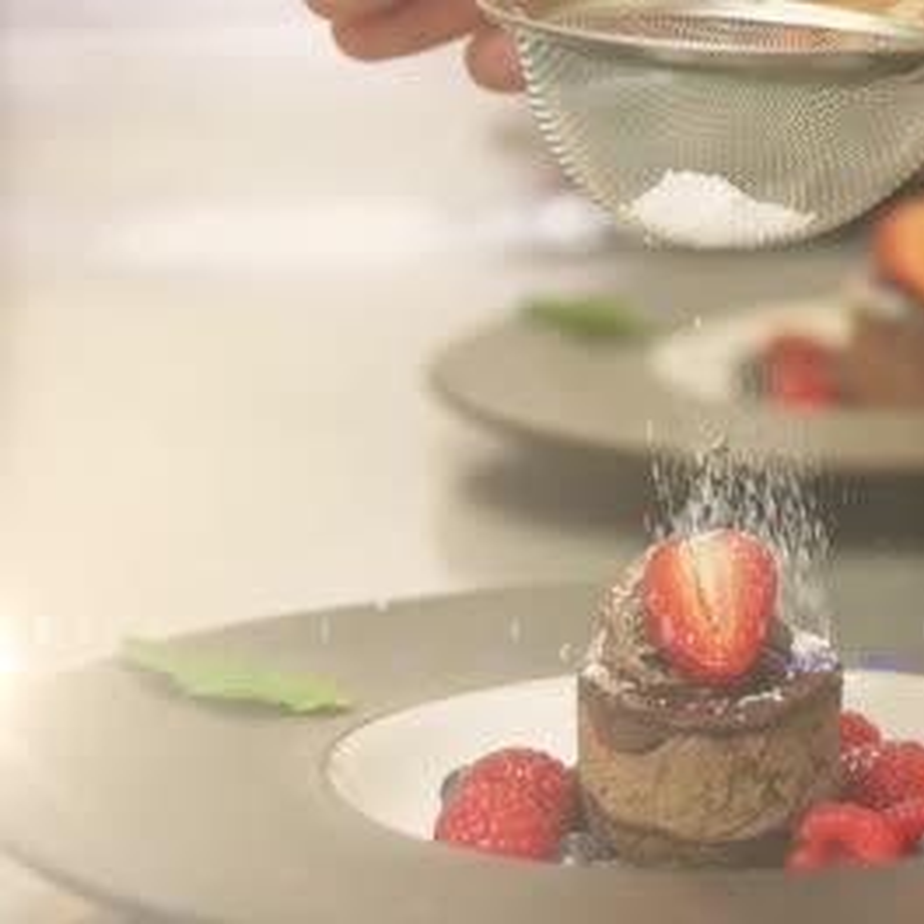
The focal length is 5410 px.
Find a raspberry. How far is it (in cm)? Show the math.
Location: (498, 824)
Edges: (439, 813), (561, 831)
Size in the image = sqrt((561 - 439)^2 + (831 - 813)^2) = 123 px
Actual size: about 2.5 cm
Depth = focal length * actual size / size in the image = 5410 * 2.5 / 123 = 110.0 cm
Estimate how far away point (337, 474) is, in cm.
147.1
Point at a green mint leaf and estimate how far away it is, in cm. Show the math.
Location: (236, 677)
Edges: (124, 652), (348, 701)
Size in the image = sqrt((348 - 124)^2 + (701 - 652)^2) = 229 px
Actual size: about 4.9 cm
Depth = focal length * actual size / size in the image = 5410 * 4.9 / 229 = 115.8 cm
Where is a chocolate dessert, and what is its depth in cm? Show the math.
Location: (705, 712)
Edges: (705, 866), (708, 533)
Size in the image = sqrt((708 - 705)^2 + (866 - 533)^2) = 333 px
Actual size: about 6.8 cm
Depth = focal length * actual size / size in the image = 5410 * 6.8 / 333 = 110.5 cm
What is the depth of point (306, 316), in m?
1.68
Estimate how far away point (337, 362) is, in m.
1.61
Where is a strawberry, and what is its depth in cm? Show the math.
Location: (708, 603)
Edges: (705, 684), (719, 530)
Size in the image = sqrt((719 - 705)^2 + (684 - 530)^2) = 155 px
Actual size: about 3.2 cm
Depth = focal length * actual size / size in the image = 5410 * 3.2 / 155 = 111.7 cm
